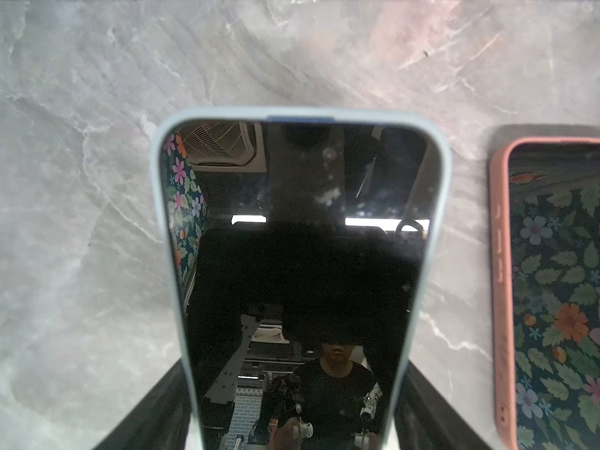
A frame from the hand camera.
Operator: Distance of the surface at (59, 99) relative to the surface at (395, 62)?
(A) 20.0 cm (B) 29.1 cm
Robot: (A)
Operator: For this image, determine the depth of the surface at (59, 99).
(A) 21.3 cm (B) 30.9 cm (C) 44.9 cm (D) 14.6 cm
Robot: (D)
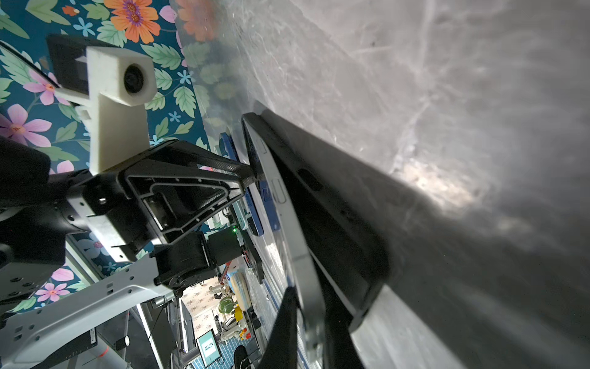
Operator: Distance of the surface at (112, 261) relative to the surface at (91, 320)?
(A) 27.4 cm (B) 41.5 cm (C) 95.5 cm (D) 63.0 cm
Robot: (B)
Operator: For this image, determine the depth of the surface at (82, 161).
(A) 50.5 cm (B) 14.4 cm (C) 21.8 cm (D) 33.2 cm
Robot: (A)
